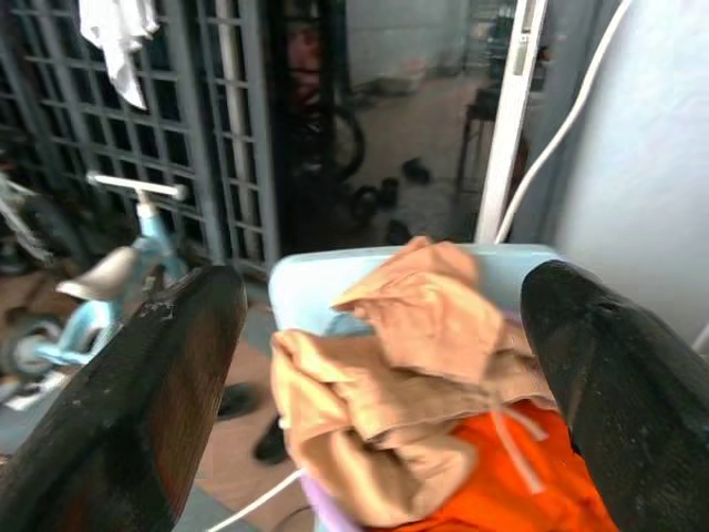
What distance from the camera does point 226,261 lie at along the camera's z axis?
1.380m

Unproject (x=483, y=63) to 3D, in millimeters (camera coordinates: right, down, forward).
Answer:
(274, -437, 956)

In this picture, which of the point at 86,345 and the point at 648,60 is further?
the point at 86,345

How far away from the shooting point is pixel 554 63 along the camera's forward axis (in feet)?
2.544

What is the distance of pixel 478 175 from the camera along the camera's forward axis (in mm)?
1058

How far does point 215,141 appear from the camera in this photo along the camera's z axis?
47.95 inches

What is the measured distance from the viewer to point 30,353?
1.129 metres

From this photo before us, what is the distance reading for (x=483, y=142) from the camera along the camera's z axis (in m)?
1.021

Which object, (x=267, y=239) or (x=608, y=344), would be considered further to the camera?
(x=267, y=239)

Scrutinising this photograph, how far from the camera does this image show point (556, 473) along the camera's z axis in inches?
15.84

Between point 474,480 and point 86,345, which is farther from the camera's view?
point 86,345

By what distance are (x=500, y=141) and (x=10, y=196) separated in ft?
4.522

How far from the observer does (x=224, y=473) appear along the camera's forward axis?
97.5 centimetres

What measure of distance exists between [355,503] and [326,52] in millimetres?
1027

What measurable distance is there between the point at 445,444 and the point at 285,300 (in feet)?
0.883

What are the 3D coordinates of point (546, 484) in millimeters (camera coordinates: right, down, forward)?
(168, 192, 392)

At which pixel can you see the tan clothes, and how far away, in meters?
[410,345], 0.460 meters

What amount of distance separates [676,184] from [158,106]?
1239 mm
